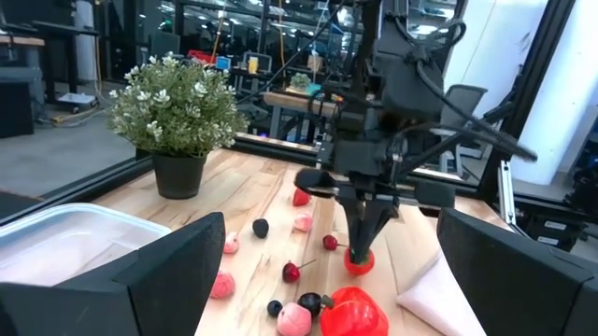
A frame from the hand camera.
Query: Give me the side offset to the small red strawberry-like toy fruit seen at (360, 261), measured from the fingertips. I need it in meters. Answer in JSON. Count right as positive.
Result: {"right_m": 0.06}
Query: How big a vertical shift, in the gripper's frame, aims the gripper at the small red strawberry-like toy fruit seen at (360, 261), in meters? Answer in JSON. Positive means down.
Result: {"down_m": 0.17}
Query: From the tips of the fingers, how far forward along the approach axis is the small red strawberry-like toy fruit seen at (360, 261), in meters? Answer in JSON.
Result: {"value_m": 0.21}
